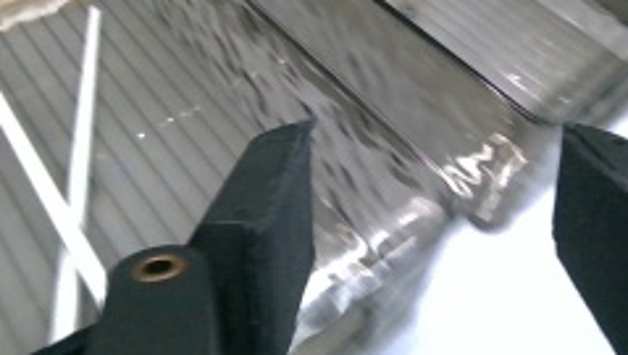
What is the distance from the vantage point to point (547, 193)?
257 mm

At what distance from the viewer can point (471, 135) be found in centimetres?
21.3

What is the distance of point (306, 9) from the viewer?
0.861ft

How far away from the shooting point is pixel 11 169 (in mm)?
264

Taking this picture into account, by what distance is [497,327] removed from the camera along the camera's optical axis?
22.4cm

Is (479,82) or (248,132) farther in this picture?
(248,132)

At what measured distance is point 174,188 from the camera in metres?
0.258

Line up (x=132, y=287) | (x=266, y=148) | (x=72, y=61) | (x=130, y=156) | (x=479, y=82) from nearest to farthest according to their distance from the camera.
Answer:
1. (x=132, y=287)
2. (x=266, y=148)
3. (x=479, y=82)
4. (x=130, y=156)
5. (x=72, y=61)

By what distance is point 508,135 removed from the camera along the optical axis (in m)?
0.196

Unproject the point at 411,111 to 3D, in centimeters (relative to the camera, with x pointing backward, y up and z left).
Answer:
(-23.8, 2.8, -4.2)

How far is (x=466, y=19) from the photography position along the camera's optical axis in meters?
0.321

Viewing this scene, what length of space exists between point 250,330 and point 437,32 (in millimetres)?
270

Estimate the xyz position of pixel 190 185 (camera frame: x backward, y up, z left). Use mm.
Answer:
(-259, -3, 53)

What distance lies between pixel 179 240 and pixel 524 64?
0.200 m

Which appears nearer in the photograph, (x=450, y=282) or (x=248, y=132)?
(x=450, y=282)

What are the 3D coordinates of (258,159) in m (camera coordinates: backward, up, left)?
(-0.091, 0.003, 0.008)

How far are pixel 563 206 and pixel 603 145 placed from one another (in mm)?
13

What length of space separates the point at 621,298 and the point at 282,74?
6.64 inches

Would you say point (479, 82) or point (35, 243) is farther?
point (35, 243)

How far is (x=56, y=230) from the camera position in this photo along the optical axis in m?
0.248

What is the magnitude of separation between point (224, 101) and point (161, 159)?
0.042m

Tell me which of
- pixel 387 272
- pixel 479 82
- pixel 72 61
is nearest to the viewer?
pixel 387 272

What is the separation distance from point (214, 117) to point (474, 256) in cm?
13.7
